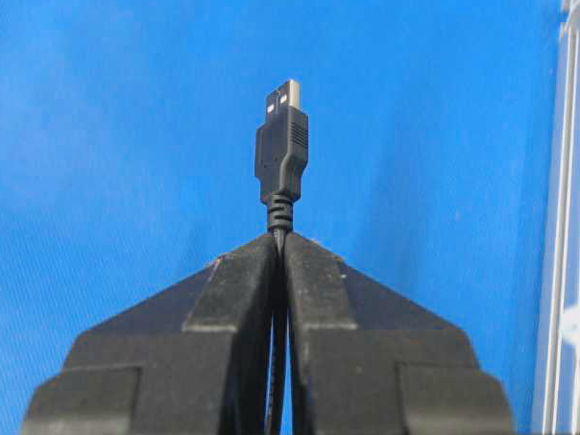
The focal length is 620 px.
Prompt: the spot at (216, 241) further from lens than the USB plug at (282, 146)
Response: Yes.

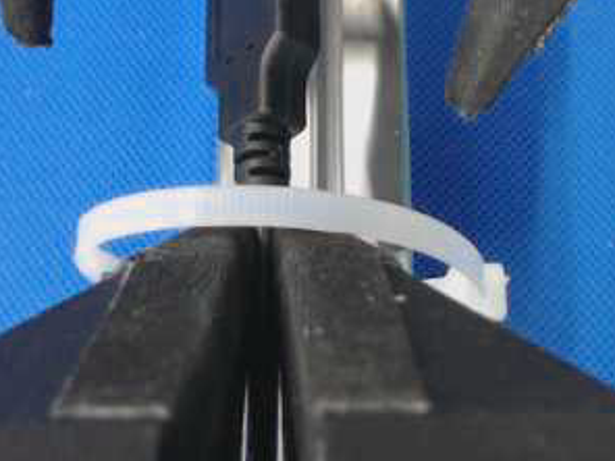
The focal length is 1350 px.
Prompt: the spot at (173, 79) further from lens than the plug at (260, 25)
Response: Yes.

